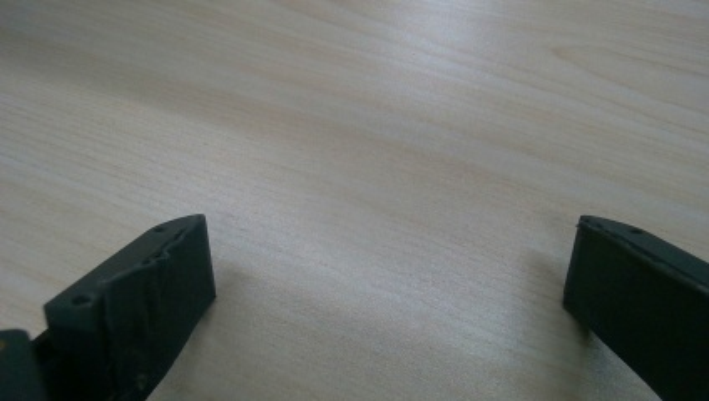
How far is the spot at pixel x=408, y=22 from where the picture was taken? 5.8 inches
Depth of the spot at pixel x=328, y=131 from the viewer? 4.9 inches
Which is at a greater distance from the camera, the spot at pixel x=644, y=238 or the spot at pixel x=566, y=134? the spot at pixel x=566, y=134
In terms of distance to the camera, which is greater: the spot at pixel x=59, y=146 or the spot at pixel x=617, y=229? the spot at pixel x=59, y=146
